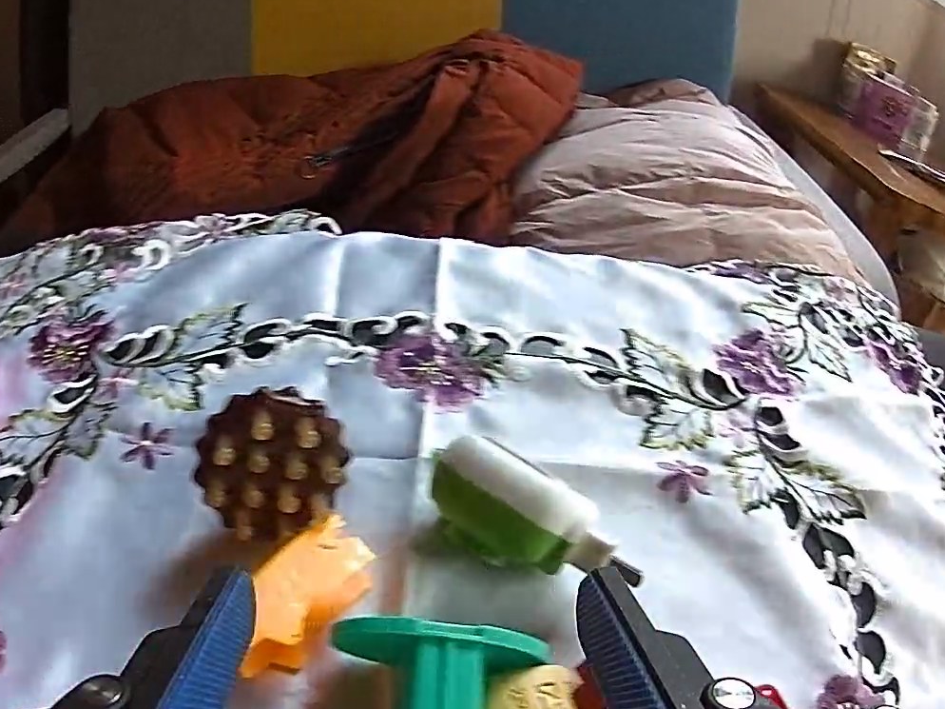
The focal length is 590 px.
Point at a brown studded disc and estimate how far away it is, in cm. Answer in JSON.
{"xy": [271, 478], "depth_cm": 22.2}
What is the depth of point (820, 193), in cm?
57.7
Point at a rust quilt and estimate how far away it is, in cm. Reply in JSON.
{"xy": [322, 133], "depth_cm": 58.2}
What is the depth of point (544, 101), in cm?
57.9
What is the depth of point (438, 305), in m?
0.347
